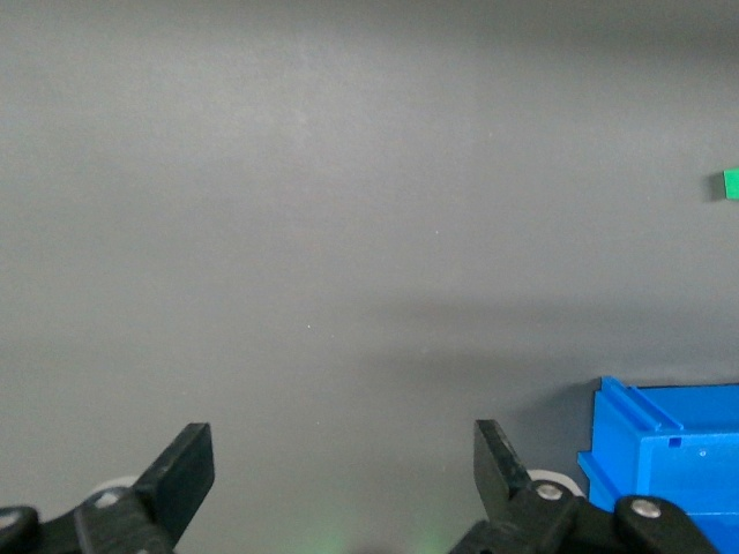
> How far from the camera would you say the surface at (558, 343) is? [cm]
60.2 centimetres
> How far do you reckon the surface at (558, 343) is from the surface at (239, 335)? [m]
0.433 metres
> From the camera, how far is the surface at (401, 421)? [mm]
634 millimetres
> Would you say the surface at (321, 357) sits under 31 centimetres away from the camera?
No
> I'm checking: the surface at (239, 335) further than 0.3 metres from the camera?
Yes
